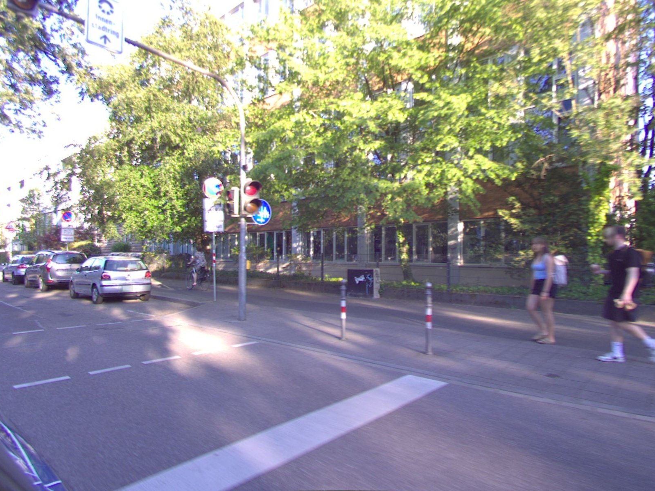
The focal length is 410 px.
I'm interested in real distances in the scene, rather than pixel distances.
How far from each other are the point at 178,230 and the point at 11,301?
278 inches

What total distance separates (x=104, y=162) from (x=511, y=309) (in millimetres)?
18551

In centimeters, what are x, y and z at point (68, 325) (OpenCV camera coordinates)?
(-655, 198, 1063)

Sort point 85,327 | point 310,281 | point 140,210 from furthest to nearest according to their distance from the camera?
point 310,281 > point 140,210 > point 85,327

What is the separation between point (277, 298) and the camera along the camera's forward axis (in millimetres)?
16404

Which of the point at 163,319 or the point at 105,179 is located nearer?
the point at 163,319

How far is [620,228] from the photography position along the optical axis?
32.1 feet

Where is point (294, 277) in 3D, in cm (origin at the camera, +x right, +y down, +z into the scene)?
(-141, 135, 1786)

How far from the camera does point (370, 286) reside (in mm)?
12854

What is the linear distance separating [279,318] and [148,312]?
515 centimetres

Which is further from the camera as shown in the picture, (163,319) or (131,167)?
(131,167)

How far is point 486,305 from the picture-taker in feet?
34.9

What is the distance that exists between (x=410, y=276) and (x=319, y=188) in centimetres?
456

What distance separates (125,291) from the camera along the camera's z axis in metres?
13.0

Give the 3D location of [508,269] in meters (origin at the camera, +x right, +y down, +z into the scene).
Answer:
(5.47, 0.70, 12.13)

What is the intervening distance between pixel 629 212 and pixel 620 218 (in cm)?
31

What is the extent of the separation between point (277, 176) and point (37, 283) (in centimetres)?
1318

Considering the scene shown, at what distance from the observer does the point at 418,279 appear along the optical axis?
16.8 meters

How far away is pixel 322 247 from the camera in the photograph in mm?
25738

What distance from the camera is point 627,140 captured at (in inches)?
286

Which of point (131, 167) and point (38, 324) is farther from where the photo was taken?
point (131, 167)

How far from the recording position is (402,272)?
57.5 ft

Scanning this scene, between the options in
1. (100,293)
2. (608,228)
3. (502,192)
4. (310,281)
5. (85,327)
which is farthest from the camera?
(310,281)
